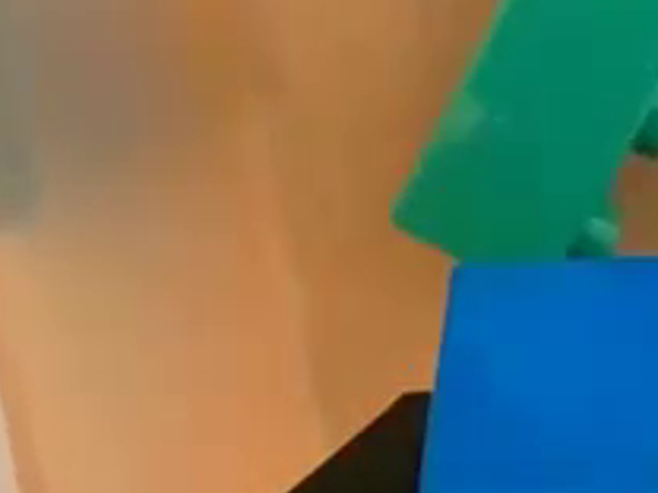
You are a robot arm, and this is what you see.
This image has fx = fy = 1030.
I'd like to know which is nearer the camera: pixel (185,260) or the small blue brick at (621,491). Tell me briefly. The small blue brick at (621,491).
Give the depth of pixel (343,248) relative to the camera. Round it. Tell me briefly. 14 centimetres from the camera.
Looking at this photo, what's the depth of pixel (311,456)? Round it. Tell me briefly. 15 centimetres or so.
